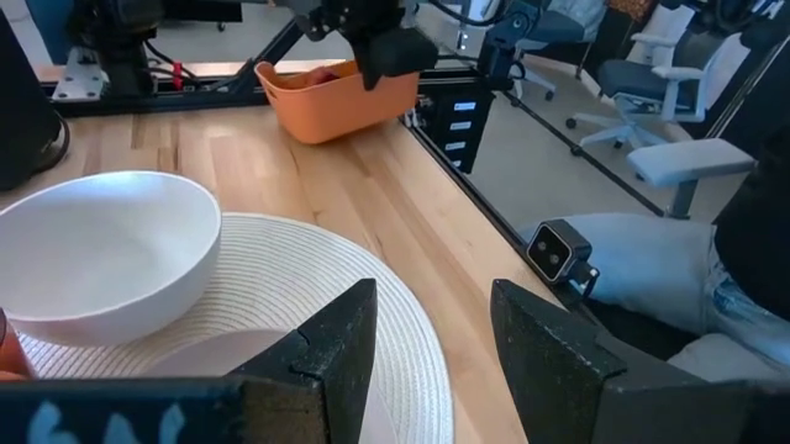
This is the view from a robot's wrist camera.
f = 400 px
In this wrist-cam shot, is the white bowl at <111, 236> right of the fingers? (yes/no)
No

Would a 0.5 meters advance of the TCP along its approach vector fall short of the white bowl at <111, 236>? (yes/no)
No

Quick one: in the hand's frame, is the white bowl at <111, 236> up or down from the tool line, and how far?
Down: 0.068 meters

